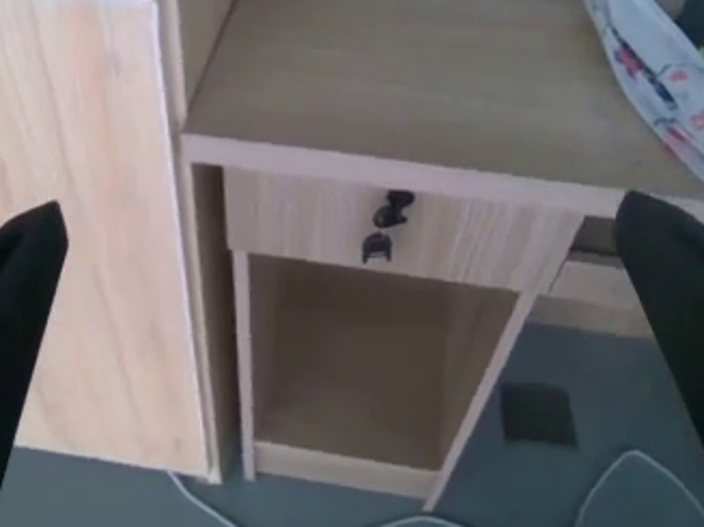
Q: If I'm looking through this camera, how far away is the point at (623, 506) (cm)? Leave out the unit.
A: 102.6
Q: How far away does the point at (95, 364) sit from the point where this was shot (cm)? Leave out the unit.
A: 72.6
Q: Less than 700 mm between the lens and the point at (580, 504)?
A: No.
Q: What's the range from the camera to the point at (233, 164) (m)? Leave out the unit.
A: 0.499
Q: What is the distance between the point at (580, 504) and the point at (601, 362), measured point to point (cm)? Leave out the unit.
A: 23.7
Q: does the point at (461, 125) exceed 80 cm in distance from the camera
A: No.
